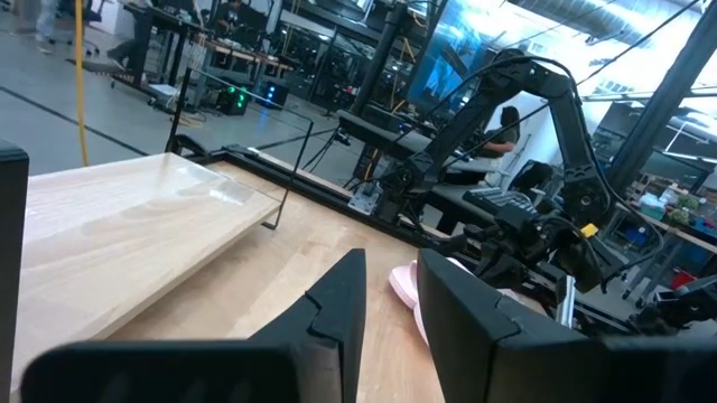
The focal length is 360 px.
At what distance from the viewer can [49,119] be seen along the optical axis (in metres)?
2.593

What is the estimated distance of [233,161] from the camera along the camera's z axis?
769 millimetres

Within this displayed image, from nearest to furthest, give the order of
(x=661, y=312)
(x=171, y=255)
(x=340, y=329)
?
(x=340, y=329) → (x=171, y=255) → (x=661, y=312)

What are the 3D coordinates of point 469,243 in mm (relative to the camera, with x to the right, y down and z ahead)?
(187, 67, 625)

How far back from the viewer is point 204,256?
355 millimetres

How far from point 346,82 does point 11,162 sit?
444.5 centimetres

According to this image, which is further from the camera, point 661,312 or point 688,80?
point 661,312

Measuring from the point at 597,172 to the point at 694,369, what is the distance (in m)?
0.591

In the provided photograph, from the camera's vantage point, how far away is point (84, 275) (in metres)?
0.272

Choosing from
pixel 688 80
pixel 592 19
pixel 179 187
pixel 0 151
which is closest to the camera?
pixel 0 151

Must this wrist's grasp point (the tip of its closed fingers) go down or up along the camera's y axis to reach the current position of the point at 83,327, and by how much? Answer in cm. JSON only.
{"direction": "down", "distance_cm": 6.2}

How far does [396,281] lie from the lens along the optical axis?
0.542 m

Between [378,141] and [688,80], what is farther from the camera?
[378,141]

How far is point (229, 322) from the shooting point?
35.1 centimetres

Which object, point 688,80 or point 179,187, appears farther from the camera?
point 688,80

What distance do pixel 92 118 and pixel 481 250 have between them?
133.82 inches

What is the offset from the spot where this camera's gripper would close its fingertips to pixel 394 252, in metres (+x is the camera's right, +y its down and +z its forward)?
(0.053, 0.070, 0.574)

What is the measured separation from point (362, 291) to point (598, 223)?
1.860 feet

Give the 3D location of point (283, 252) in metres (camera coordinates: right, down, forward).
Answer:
(-0.111, 0.068, 0.519)

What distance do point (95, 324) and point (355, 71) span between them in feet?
14.310

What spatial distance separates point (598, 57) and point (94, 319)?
4917 millimetres

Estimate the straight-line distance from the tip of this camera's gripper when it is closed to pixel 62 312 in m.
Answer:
0.250

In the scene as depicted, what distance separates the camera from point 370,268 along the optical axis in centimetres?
58.3

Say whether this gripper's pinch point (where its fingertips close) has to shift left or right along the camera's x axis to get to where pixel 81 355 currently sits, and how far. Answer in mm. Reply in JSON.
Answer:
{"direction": "left", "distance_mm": 38}

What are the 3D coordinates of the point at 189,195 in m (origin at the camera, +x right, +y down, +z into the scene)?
(-0.219, -0.012, 0.461)

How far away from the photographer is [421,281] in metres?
0.098

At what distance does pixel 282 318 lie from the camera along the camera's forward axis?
66 millimetres
